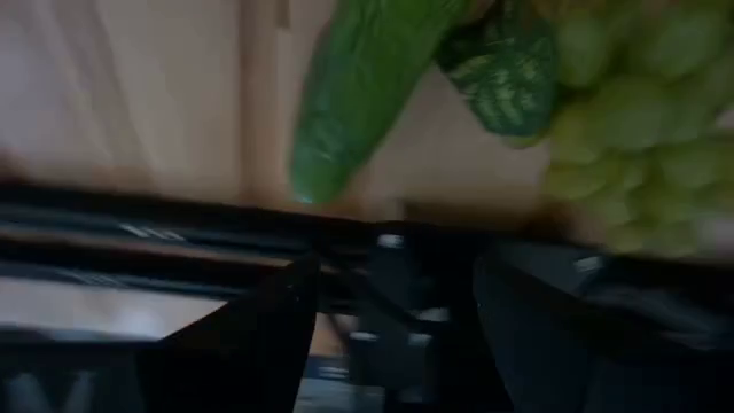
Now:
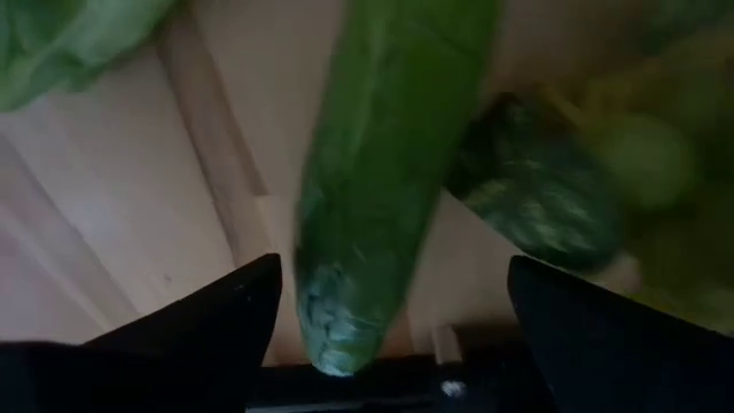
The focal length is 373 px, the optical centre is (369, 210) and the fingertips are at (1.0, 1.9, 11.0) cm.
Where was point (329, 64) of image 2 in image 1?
out of view
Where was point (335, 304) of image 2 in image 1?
[337, 122]
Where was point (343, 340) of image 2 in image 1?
[325, 158]
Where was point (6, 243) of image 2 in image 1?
out of view
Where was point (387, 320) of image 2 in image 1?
[356, 160]
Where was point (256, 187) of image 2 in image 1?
[281, 20]
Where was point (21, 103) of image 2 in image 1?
out of view
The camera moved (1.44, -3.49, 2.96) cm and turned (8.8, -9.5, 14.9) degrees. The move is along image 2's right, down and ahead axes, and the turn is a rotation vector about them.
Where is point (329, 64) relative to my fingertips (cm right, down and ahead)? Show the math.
In image 1: out of view, so can't triangulate
Depth ≈ 10.0 cm
Right of the camera = (x − centre x) × depth ÷ focal length = (329 − 369) × 10.0 ÷ 373 = -1.1 cm
Down from the camera = (y − centre y) × depth ÷ focal length = (64 − 210) × 10.0 ÷ 373 = -3.9 cm
Offset = (right, down, depth) − fingertips = (-1.1, -3.9, 10.0) − (1.0, 1.9, 11.0) = (-2.1, -5.8, -1.0) cm
Between the fingers? no
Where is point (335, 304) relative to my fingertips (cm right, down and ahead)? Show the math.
In image 1: (337, 122)
Lens distortion: small
Without the rotation = (337, 122) rotated by (-8.8, 9.5, -14.9) degrees = (385, 183)
Disparity in y = 183 − 304 = -121 px
Pixels from centre = 183 − 210 = -27 px
Depth = (focal length × move down − pixels from centre × move ahead) ÷ disparity = (373 × (-3.49) − (-27) × 2.96) ÷ (-121) = (-1301.77 − (-79.92)) ÷ (-121) = -1221.85 ÷ (-121) = 10.1 cm
Right of the camera = (x − centre x) × depth ÷ focal length = (335 − 369) × 10.1 ÷ 373 = -0.9 cm
Down from the camera = (y − centre y) × depth ÷ focal length = (304 − 210) × 10.1 ÷ 373 = 2.5 cm
Offset = (right, down, depth) − fingertips = (-0.9, 2.5, 10.1) − (1.0, 1.9, 11.0) = (-1.9, 0.6, -0.9) cm
Between the fingers? yes
